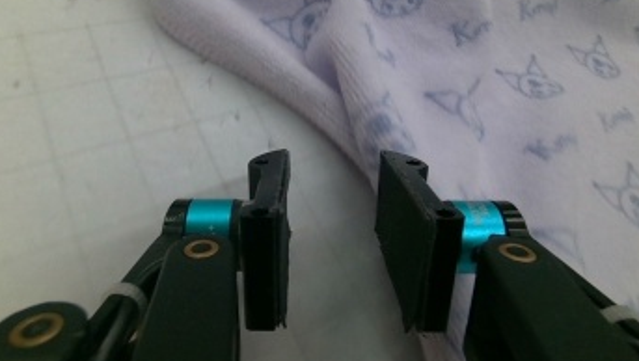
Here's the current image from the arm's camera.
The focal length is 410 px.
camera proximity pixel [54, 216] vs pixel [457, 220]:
pixel [457, 220]
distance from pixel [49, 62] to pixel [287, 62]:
73mm
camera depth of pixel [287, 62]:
124mm
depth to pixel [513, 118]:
160mm
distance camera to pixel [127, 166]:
108mm
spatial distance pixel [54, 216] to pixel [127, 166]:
22mm
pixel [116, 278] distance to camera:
94mm
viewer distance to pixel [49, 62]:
117mm
